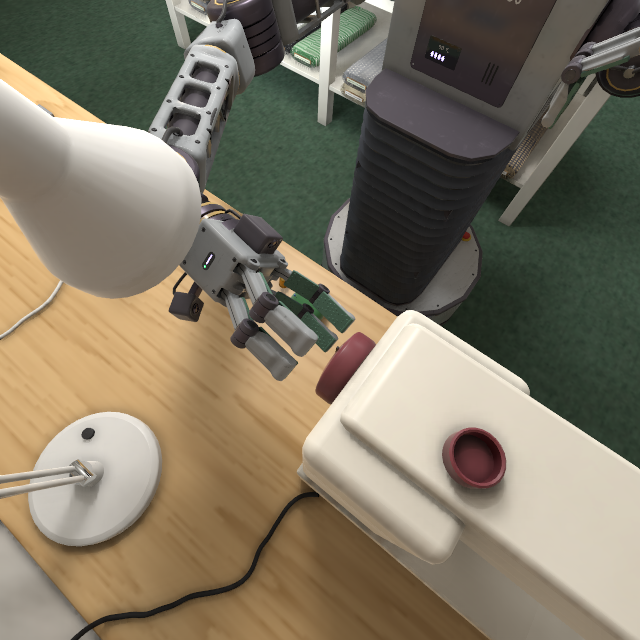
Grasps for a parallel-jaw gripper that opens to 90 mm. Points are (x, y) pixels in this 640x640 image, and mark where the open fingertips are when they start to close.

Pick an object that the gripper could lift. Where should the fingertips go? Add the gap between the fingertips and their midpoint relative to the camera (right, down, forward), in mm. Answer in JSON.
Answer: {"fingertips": [[455, 414], [486, 507]], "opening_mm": 61, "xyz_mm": [103, 95, 246]}

